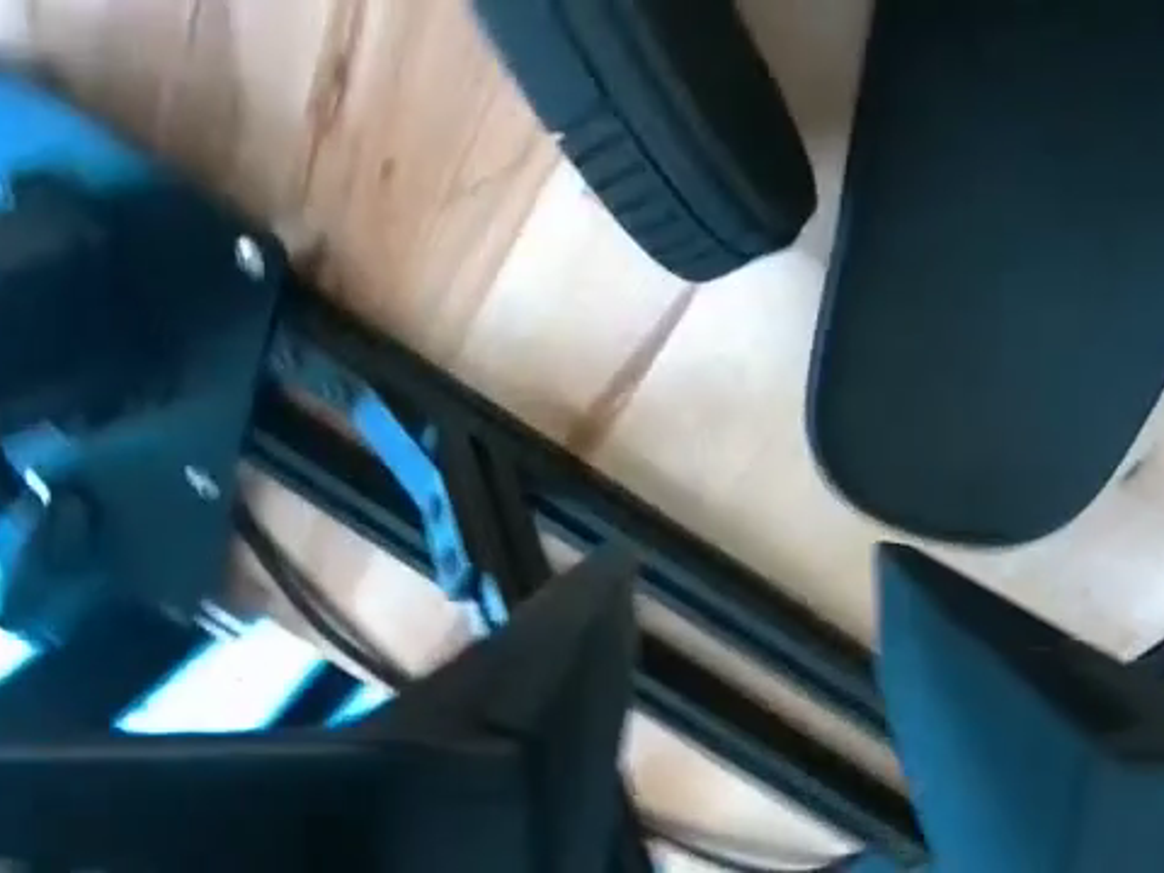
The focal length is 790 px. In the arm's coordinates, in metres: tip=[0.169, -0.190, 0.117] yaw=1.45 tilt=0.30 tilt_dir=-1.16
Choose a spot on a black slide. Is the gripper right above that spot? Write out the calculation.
Black slide: pixel (638, 71)
Where the gripper would land: (850, 317)
Gap right in the image ≈ -0.037 m
Gap up in the image ≈ 0.061 m
Image right, in the arm's axes = (cos(yaw), sin(yaw)) = (cos(1.45), sin(1.45)) = (0.121, 0.993)
Image up, in the arm's axes = (-sin(yaw), cos(yaw)) = (-0.993, 0.121)
Move = gap right × image right + gap up × image up = -0.037 × (0.121, 0.993) + 0.061 × (-0.993, 0.121) = (-0.065, -0.029) m
Target = tip + move = (0.169, -0.190) + (-0.065, -0.029) = (0.104, -0.219) m
Distance to move = √((-0.065)² + (-0.029)²) = 0.071 m
Lined up (within 0.02 m)? 0.071 ≥ 0.02, so no
